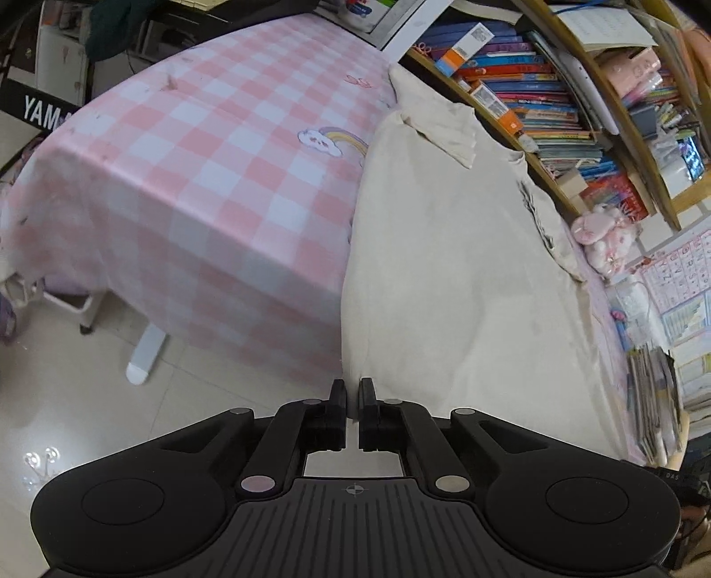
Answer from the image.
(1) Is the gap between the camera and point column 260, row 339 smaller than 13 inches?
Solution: Yep
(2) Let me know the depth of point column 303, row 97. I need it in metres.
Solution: 0.276 metres
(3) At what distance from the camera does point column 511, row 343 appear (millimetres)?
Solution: 280 millimetres
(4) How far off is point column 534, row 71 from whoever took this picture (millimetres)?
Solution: 531 millimetres
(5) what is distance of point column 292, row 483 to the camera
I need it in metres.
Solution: 0.062 metres
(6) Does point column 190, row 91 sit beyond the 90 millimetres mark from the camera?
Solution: Yep
